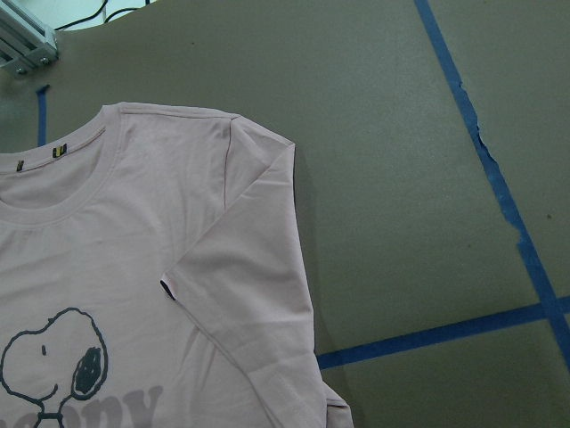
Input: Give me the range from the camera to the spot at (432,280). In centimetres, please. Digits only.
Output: 28.9
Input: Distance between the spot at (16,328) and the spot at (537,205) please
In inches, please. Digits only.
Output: 17.4
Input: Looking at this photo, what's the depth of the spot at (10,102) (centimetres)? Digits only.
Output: 47.1
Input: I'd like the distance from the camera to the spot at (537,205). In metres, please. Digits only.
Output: 0.285
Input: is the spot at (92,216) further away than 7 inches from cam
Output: Yes
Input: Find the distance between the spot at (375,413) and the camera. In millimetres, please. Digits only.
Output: 274
